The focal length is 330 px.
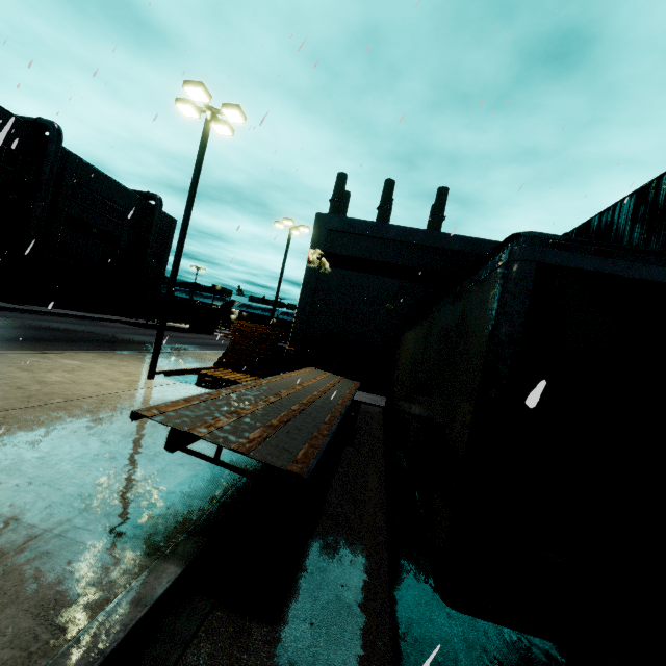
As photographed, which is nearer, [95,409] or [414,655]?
[414,655]

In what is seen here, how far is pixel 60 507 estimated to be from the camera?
13.4 ft

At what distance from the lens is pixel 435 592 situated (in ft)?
14.5

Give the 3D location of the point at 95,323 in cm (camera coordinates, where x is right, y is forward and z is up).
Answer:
(-2127, 2978, 88)

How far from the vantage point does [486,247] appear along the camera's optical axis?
20.9m

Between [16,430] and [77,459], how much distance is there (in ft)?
5.30

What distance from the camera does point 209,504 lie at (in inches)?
191

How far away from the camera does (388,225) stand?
71.4ft

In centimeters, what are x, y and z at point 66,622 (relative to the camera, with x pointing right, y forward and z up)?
(-218, 272, -237)

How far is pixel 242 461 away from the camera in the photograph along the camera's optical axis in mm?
6574

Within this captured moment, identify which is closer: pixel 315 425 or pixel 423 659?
pixel 423 659

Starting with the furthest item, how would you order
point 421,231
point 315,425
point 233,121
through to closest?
point 421,231 > point 233,121 > point 315,425

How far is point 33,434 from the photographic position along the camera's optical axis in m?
5.83

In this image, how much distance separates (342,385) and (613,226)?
8.73 metres

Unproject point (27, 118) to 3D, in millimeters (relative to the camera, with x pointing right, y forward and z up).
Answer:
(-26383, 28766, 18563)

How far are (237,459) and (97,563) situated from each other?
10.8ft

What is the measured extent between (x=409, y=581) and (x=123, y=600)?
3434 millimetres

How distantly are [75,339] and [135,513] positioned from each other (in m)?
18.5

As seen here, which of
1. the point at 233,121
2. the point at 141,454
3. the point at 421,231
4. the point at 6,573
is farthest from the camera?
the point at 421,231

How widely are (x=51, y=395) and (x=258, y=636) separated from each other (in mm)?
7705

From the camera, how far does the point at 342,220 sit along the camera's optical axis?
22203 millimetres

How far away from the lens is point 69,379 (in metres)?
9.60

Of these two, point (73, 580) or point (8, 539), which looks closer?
point (73, 580)
